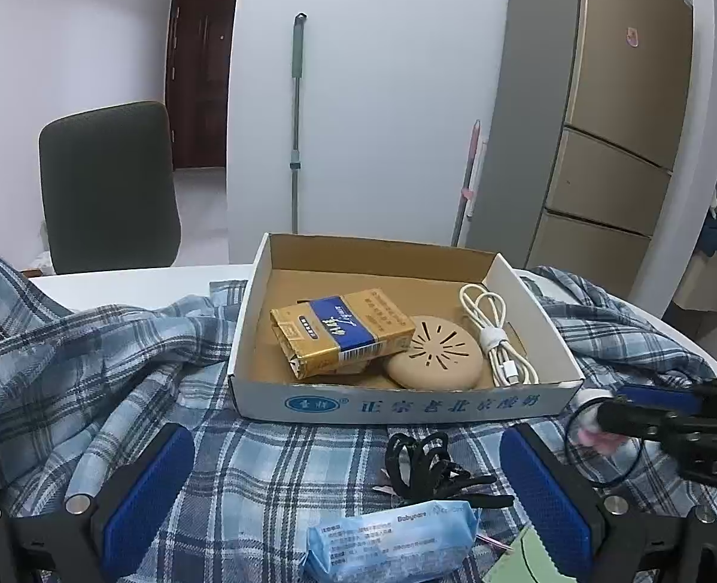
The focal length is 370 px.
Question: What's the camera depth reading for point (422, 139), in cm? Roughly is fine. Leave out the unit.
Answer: 126

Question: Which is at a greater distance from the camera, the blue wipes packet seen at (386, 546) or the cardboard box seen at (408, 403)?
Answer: cardboard box

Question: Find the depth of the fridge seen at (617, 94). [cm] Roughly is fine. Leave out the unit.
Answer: 73

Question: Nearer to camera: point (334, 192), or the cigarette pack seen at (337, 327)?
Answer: cigarette pack seen at (337, 327)

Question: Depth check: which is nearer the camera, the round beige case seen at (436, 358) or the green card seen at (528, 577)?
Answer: green card

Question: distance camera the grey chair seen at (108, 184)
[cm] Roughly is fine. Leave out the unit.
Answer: 74

